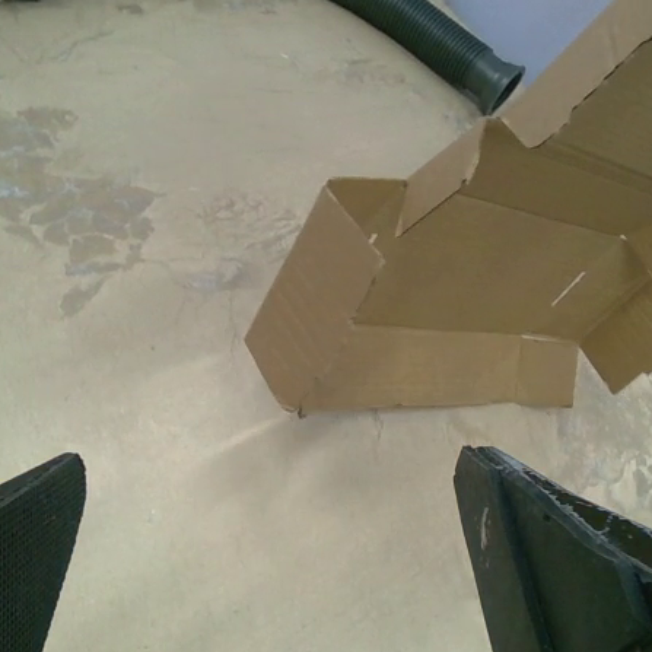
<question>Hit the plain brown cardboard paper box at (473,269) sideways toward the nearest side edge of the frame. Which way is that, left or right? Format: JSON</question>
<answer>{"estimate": "right"}</answer>
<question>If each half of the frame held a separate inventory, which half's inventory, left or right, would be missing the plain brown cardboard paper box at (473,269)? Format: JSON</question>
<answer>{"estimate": "left"}</answer>
